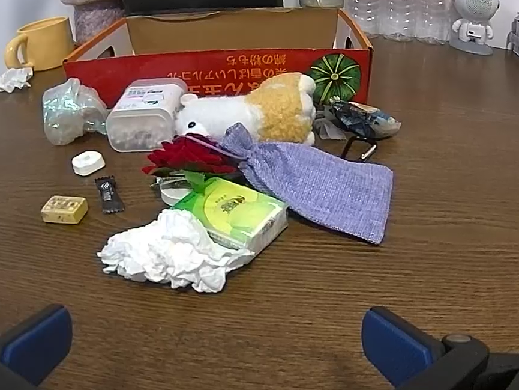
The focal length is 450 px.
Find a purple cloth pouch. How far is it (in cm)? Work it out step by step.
Position in the image: (332, 191)
Opposite edges: (228, 154), (388, 208)
Size in the image = √((388 - 228)² + (208 - 154)²) = 169 px
Actual size ≈ 12.1 cm
Distance = focal length · actual size / size in the image = 450 · 12.1 / 169 = 32.2 cm
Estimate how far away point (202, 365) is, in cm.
22.1
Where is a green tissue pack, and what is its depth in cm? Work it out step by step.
Position in the image: (239, 216)
Opposite edges: (184, 197), (279, 233)
Size in the image = √((279 - 184)² + (233 - 197)²) = 102 px
Actual size ≈ 7.0 cm
Distance = focal length · actual size / size in the image = 450 · 7.0 / 102 = 30.9 cm
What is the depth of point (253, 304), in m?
0.252
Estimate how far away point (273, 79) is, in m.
0.408
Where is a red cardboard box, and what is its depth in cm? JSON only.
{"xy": [222, 53], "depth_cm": 42.9}
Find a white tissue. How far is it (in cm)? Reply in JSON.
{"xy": [175, 252], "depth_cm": 25.6}
